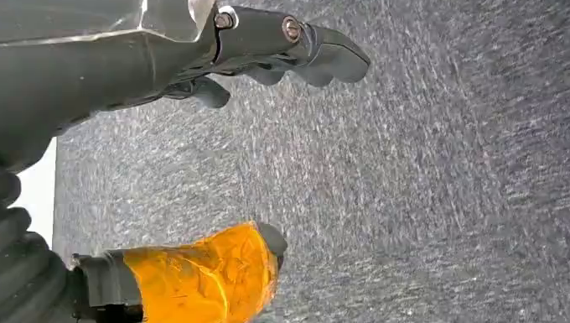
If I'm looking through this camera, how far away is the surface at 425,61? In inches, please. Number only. 18.2
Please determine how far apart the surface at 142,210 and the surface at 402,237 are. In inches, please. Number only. 19.3
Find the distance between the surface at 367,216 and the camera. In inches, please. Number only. 18.6
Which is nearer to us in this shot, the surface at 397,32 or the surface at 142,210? surface at 397,32
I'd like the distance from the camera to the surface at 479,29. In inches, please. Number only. 17.2
